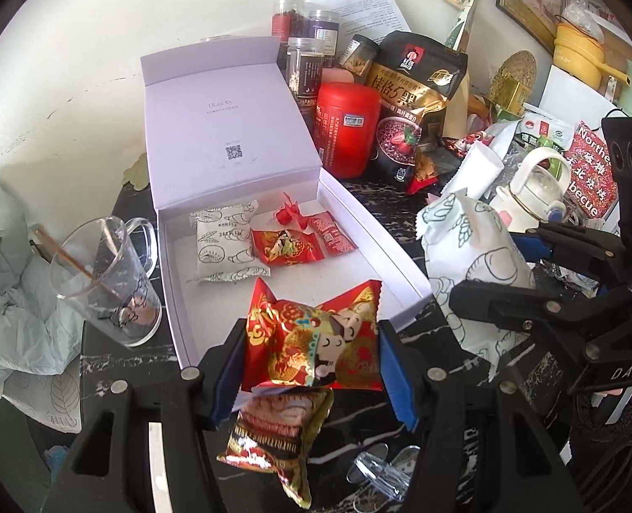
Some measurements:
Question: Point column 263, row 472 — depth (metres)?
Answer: 0.128 metres

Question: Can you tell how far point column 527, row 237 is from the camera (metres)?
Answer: 0.119 metres

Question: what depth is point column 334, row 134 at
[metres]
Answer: 0.356 metres

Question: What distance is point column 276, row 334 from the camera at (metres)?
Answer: 0.099 metres

